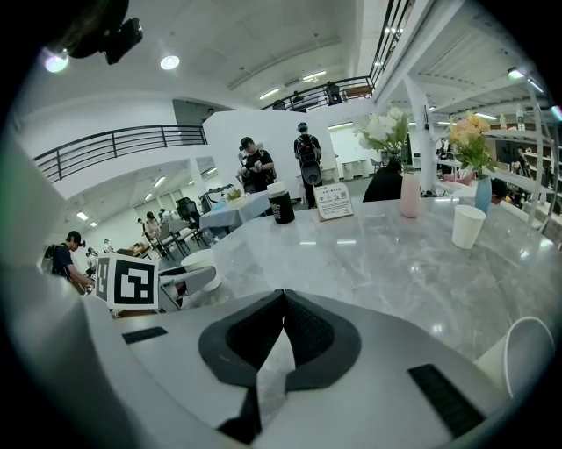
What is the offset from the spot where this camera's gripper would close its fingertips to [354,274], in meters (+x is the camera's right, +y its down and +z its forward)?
(0.132, 0.033, 0.109)

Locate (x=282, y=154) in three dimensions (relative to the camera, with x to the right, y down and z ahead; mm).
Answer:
(-63, -1925, 3296)

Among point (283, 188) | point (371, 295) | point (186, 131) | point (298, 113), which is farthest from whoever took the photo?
point (186, 131)

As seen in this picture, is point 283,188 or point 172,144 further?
point 172,144

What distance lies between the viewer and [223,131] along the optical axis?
3393 mm

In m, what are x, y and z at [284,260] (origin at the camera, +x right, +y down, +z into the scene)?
(0.001, 0.082, 0.309)

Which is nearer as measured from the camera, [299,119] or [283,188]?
[283,188]

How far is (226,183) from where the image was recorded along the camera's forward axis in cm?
407.0

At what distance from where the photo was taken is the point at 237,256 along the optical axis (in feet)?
1.272

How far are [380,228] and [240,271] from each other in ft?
1.264

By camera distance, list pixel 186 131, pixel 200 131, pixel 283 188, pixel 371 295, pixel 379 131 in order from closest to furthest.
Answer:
pixel 371 295, pixel 379 131, pixel 283 188, pixel 186 131, pixel 200 131

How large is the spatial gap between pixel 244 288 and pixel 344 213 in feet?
1.245

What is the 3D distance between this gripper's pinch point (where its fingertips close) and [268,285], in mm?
159

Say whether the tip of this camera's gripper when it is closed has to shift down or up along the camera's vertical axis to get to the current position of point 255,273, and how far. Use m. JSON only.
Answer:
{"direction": "down", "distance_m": 0.055}

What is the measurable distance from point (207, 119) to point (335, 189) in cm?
532.2

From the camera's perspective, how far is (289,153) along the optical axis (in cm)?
323.7

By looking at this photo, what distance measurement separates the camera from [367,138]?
0.289 metres

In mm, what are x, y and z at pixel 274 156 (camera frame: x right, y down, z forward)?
(-279, -1913, 3364)

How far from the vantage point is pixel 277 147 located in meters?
3.249

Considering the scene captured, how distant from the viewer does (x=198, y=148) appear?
11.679 ft

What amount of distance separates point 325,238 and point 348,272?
13.7 cm

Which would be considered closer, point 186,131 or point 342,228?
point 342,228

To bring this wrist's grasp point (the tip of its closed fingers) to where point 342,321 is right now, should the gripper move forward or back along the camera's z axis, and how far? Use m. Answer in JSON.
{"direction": "back", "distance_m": 0.045}

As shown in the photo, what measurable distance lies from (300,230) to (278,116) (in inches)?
152.25

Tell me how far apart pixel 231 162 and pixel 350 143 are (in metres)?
4.250

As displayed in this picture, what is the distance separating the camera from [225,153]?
3.679 metres

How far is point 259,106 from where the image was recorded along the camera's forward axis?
15.571 feet
